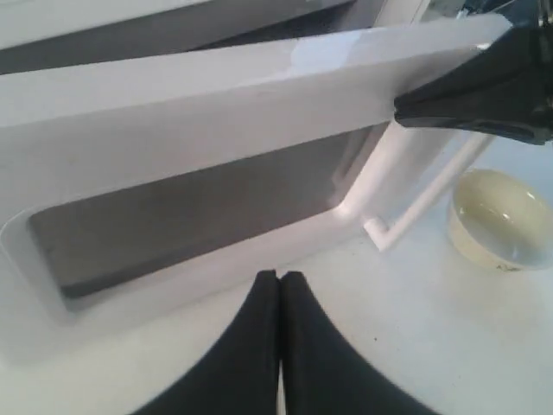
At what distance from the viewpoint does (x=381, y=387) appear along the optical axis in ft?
0.22

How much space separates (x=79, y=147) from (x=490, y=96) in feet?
0.57

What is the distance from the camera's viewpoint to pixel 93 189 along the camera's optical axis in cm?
17.4

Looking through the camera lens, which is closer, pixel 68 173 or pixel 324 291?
pixel 68 173

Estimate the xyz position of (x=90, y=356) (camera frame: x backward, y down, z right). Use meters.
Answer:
(-0.351, 0.138, -0.151)

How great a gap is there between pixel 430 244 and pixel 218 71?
38.8 centimetres

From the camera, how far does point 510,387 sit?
0.39 m

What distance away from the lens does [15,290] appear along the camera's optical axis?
0.22m

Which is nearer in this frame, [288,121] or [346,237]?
[288,121]

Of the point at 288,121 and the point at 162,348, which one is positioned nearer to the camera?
the point at 288,121

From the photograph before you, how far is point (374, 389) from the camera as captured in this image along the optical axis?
65mm

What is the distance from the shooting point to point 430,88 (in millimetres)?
217

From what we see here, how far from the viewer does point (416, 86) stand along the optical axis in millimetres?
234

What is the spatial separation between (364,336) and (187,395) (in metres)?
0.37

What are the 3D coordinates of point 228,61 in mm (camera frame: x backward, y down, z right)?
(-175, -52, -19)

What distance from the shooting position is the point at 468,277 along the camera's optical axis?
1.520 ft

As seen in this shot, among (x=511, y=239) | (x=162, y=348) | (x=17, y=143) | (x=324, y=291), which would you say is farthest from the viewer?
(x=511, y=239)

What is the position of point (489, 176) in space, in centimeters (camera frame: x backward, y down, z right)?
(-51.6, -1.4, 25.8)

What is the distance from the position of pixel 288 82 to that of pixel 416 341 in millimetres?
321

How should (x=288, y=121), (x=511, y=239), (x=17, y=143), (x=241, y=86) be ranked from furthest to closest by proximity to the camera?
(x=511, y=239)
(x=288, y=121)
(x=241, y=86)
(x=17, y=143)

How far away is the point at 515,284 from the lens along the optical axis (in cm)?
46.7

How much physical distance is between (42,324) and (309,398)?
256 mm

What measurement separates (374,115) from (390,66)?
0.120ft
